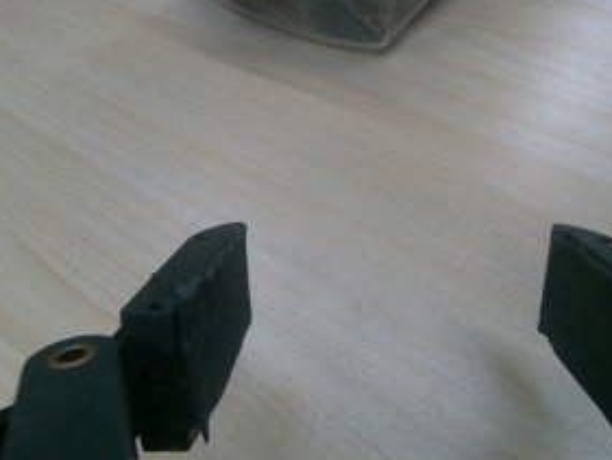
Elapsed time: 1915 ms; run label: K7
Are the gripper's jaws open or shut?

Open

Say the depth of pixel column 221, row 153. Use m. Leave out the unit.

0.170

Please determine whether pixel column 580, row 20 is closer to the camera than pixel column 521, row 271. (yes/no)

no

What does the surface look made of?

Wood

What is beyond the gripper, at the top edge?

A clear plastic object

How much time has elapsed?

The elapsed time is 1915 ms.

